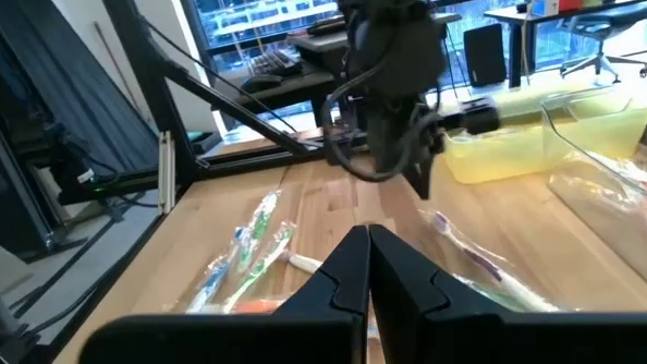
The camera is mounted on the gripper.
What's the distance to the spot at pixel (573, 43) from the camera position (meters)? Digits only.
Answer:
3.06
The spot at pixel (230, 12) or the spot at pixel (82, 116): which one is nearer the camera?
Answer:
spot at pixel (82, 116)
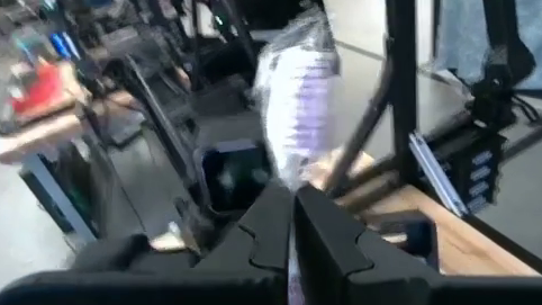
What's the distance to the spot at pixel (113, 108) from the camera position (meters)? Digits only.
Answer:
1.36
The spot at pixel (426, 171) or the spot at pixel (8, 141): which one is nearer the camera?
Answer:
spot at pixel (426, 171)
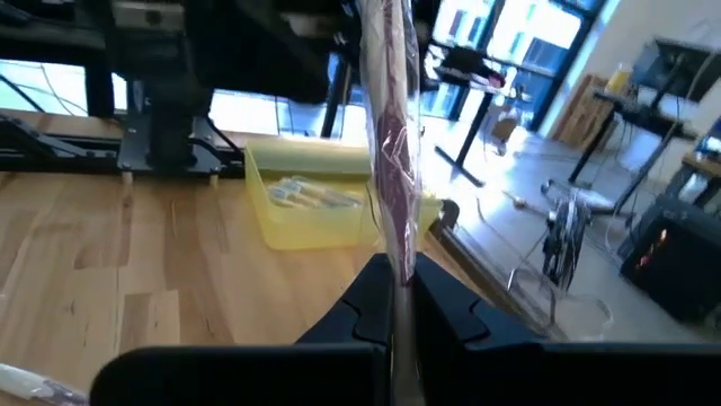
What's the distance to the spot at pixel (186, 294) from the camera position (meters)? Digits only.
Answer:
0.35
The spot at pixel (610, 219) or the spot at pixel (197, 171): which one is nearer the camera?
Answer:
spot at pixel (197, 171)
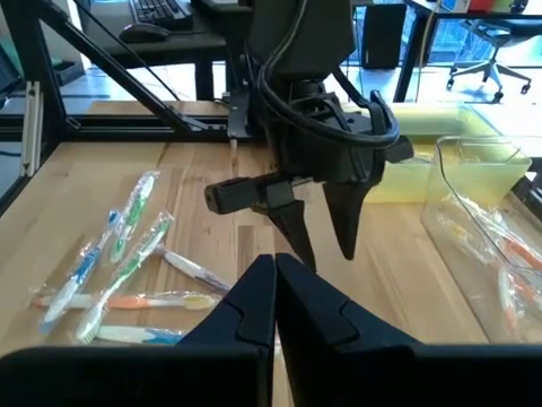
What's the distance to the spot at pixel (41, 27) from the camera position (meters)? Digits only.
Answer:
0.52
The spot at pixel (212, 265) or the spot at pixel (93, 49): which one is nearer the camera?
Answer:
spot at pixel (212, 265)
